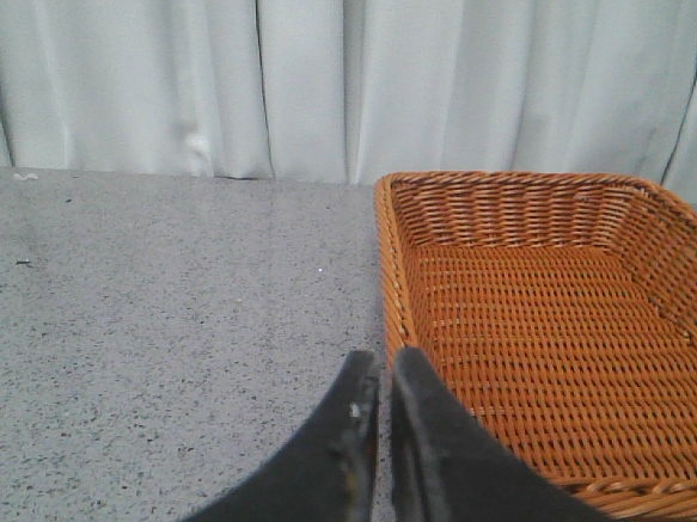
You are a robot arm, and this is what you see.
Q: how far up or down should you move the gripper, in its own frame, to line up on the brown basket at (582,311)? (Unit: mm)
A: Down 115 millimeters.
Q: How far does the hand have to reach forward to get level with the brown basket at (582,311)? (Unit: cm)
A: Approximately 28.0 centimeters.
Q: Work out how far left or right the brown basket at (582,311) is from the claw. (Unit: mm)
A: Right 146 millimeters.
